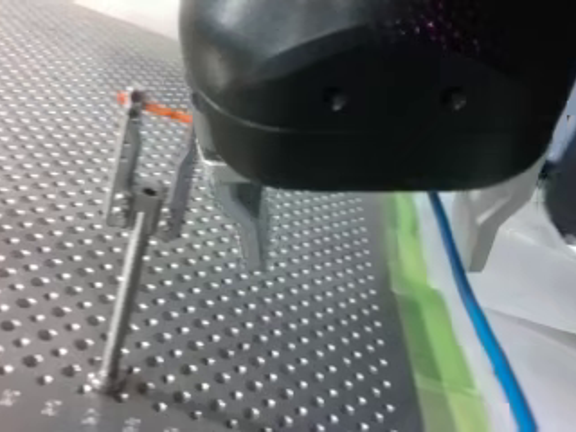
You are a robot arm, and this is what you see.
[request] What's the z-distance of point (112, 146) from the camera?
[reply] 20.2 in.
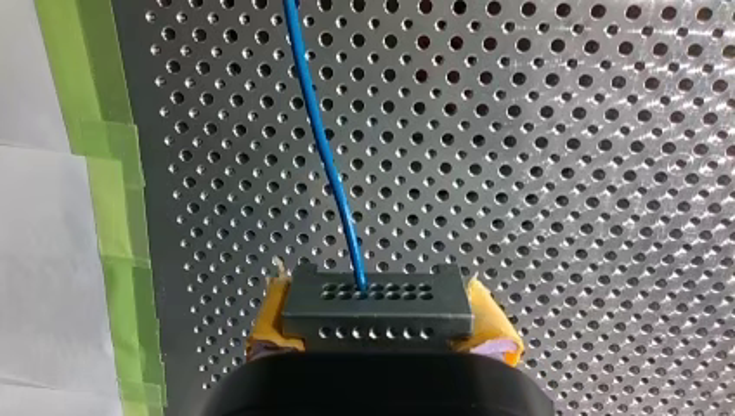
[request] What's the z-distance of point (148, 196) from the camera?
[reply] 15.0 in.
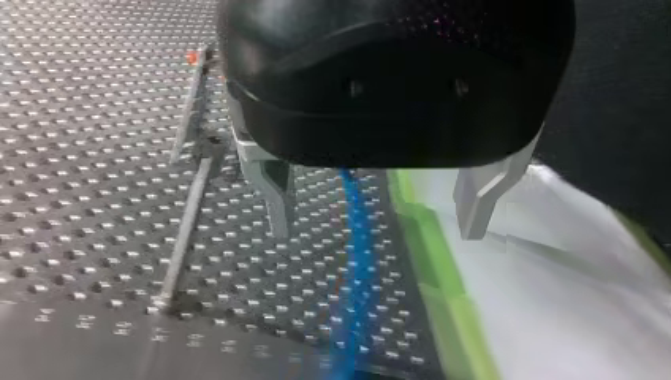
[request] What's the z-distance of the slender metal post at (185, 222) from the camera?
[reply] 10.0 in.
